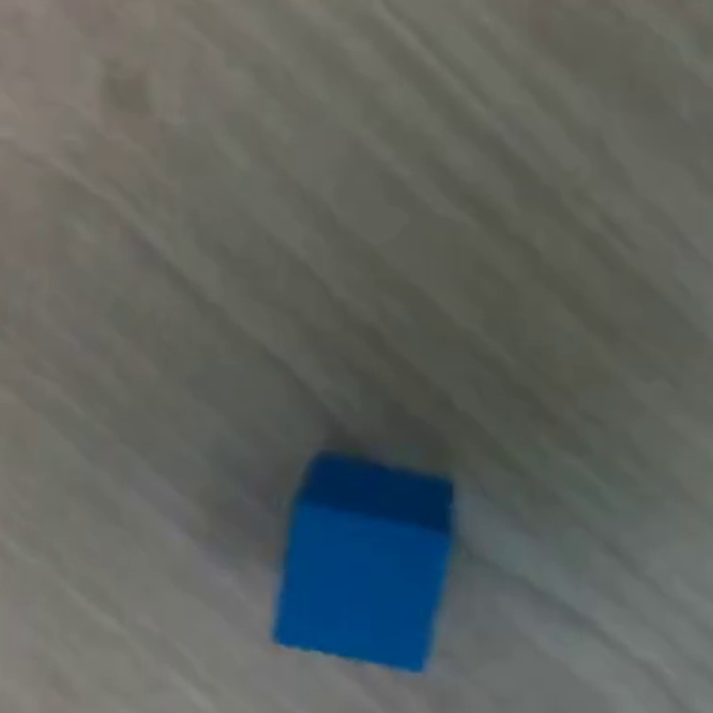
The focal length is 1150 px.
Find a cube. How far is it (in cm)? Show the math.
Location: (369, 536)
Edges: (347, 657), (384, 466)
Size in the image = √((384 - 347)² + (657 - 466)²) = 195 px
True size ≈ 3.3 cm
Depth = focal length × true size / size in the image = 1150 × 3.3 / 195 = 19.5 cm
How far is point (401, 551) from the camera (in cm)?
18.3
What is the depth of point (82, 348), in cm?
20.2
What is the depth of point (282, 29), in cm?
18.7
